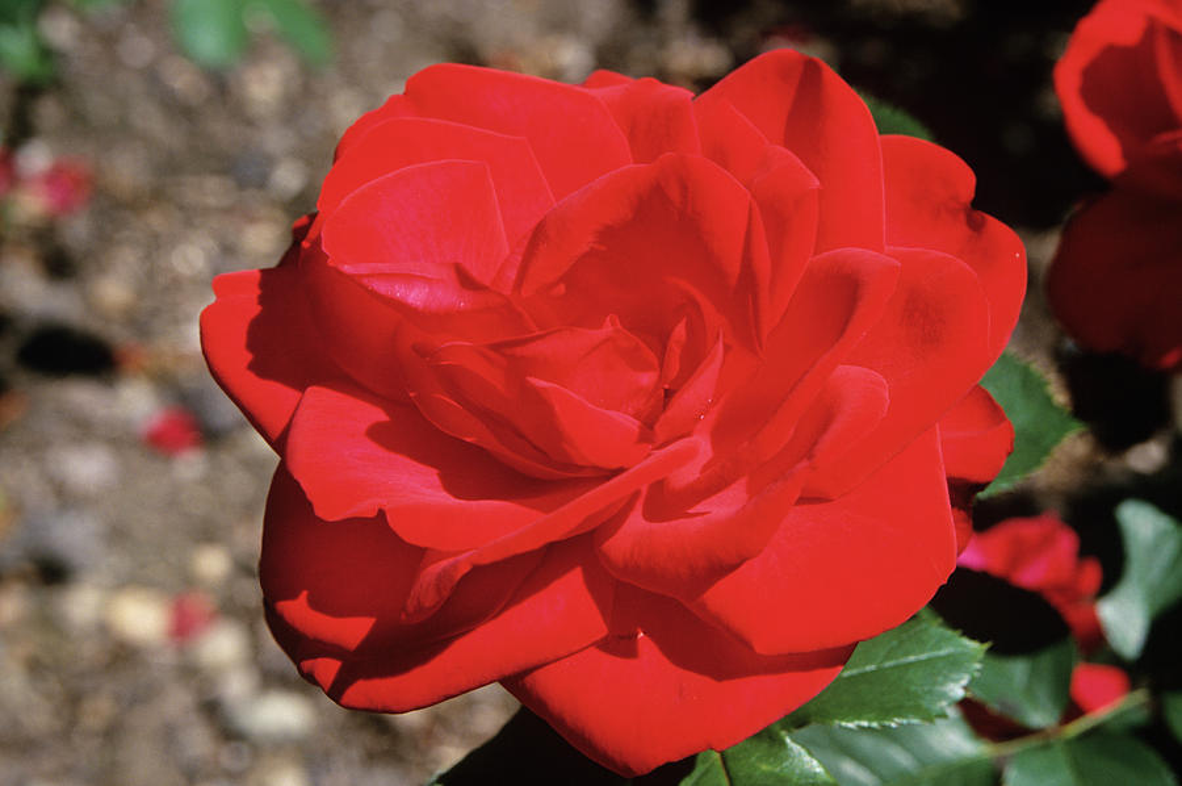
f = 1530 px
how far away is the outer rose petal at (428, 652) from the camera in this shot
around 0.182 meters
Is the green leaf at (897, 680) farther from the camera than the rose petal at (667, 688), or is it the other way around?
the green leaf
